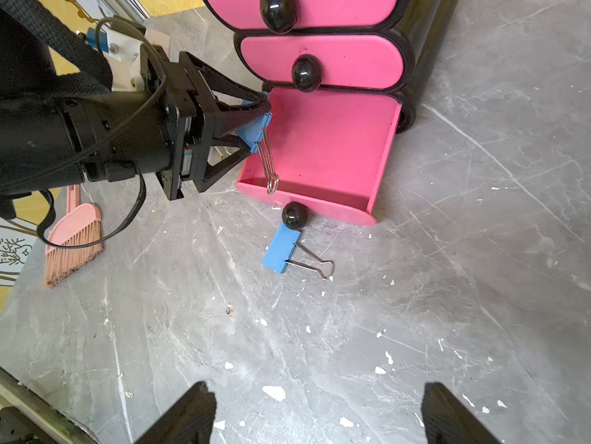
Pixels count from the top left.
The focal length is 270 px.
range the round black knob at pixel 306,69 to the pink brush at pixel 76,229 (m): 0.470
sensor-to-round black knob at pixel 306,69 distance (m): 0.256
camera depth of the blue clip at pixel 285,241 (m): 0.317
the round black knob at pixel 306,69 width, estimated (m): 0.029
